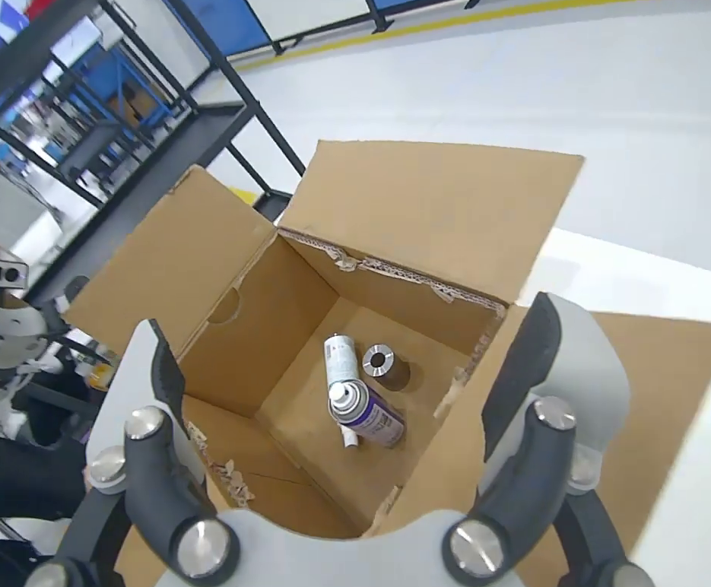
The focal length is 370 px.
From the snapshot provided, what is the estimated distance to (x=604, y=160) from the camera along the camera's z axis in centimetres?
116.2

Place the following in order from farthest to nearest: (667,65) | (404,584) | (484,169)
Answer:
(667,65) → (484,169) → (404,584)

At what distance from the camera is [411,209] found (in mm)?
331

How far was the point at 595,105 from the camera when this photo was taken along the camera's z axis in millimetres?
1300

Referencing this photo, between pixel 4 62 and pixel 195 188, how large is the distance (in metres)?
0.46

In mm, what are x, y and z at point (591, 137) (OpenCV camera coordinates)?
(826, -537, 1232)

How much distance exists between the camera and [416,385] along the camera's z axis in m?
0.43

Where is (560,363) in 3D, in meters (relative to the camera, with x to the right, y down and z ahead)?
(0.042, 0.015, 0.076)

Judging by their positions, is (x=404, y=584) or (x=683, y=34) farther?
(x=683, y=34)

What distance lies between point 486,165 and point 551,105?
1.44 metres

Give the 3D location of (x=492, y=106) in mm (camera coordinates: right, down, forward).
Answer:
(591, -801, 1548)

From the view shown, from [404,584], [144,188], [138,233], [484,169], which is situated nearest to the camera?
[404,584]

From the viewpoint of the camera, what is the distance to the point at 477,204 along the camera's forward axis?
28.9 centimetres

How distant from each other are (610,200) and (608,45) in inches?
35.11

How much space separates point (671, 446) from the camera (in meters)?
0.14

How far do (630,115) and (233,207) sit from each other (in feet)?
4.72

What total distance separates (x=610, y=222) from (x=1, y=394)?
1.35 m

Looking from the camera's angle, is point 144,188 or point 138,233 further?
point 144,188

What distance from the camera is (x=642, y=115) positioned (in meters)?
1.19

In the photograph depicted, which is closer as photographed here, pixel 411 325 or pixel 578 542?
pixel 578 542

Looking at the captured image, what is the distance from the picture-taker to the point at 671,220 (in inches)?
38.06

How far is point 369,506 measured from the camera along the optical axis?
0.39 meters

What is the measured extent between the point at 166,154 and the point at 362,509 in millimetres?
899
